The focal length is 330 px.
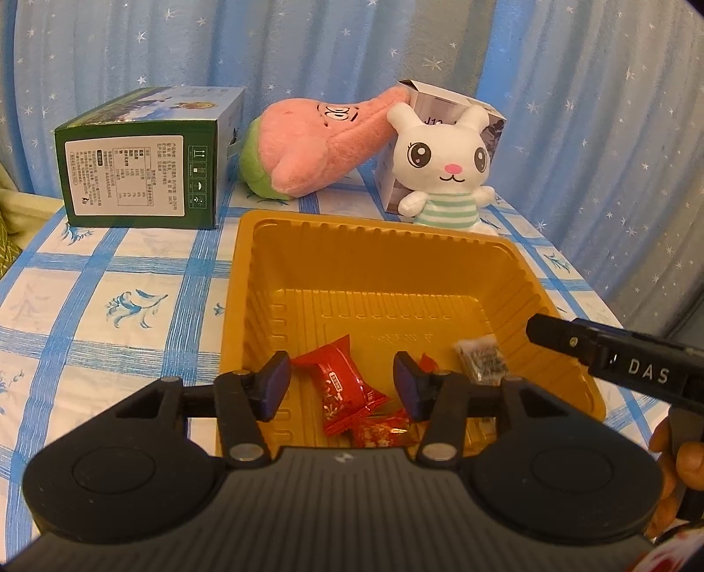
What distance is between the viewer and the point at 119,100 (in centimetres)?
34.0

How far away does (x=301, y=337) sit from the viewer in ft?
0.861

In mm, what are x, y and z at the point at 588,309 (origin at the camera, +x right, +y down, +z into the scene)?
(363, 46, 386)

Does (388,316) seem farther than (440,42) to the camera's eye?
No

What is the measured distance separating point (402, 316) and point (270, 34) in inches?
22.64

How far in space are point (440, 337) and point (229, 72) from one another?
0.647 metres

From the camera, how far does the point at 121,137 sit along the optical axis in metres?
0.259

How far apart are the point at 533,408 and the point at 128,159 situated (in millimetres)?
380

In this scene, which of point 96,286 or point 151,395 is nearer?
point 151,395

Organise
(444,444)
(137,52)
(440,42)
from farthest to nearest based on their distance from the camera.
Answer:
(137,52) > (440,42) > (444,444)

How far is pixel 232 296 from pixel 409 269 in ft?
0.571

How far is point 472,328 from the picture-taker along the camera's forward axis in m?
0.308

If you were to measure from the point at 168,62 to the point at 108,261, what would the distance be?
505 millimetres

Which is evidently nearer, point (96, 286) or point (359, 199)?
point (96, 286)

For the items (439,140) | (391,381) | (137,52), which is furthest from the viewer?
(137,52)

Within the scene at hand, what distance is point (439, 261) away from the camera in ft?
1.016

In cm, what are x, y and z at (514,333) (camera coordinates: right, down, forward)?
(16.6, 5.3, 28.6)

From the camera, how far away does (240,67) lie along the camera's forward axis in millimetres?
555

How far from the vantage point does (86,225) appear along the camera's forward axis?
0.304 m

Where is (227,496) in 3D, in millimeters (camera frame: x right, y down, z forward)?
(-20, 38, 46)

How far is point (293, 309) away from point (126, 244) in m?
0.205

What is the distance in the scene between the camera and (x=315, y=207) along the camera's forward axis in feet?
1.443

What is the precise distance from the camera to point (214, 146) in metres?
0.293
